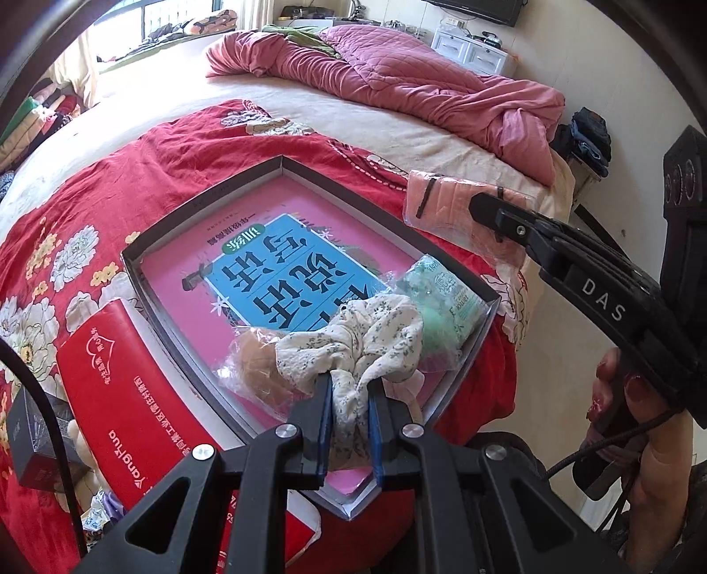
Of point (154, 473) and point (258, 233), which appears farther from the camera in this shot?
point (258, 233)

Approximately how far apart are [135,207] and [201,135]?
0.610 ft

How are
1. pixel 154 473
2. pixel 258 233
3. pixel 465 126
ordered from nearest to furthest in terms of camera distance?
pixel 154 473, pixel 258 233, pixel 465 126

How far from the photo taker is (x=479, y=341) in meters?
0.201

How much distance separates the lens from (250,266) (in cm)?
23.9

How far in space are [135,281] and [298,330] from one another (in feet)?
0.529

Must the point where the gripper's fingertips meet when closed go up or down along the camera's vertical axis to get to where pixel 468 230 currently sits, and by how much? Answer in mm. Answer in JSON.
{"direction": "up", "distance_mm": 84}

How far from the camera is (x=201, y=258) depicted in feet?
0.770

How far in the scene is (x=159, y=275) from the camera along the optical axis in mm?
215

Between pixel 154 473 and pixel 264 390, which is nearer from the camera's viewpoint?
pixel 154 473

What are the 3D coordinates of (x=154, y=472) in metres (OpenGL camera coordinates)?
(-0.089, -0.075, -0.082)

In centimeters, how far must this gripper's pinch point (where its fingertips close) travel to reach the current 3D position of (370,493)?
8.3

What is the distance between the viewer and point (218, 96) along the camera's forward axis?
497 millimetres

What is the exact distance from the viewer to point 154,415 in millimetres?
97

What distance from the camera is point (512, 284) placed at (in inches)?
10.83

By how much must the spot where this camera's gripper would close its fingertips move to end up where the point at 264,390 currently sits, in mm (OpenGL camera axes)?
(-48, -11, -11)

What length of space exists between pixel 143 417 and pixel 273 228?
0.220m

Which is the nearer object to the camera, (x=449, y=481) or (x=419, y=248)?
(x=449, y=481)

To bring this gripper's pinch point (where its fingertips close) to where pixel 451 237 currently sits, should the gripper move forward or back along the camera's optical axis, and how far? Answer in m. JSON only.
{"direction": "forward", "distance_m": 0.035}

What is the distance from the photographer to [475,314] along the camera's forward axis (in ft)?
0.703

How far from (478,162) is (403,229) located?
0.340 m

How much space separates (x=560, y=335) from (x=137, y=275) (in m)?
1.411

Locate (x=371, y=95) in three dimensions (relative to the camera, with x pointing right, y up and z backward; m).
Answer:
(0.050, 0.506, -0.495)

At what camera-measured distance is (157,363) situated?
0.376 feet

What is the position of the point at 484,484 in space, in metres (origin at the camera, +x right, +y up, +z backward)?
(0.038, -0.050, -0.059)

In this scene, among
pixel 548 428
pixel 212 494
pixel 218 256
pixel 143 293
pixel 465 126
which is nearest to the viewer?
pixel 212 494

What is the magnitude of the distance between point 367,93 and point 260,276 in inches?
22.16
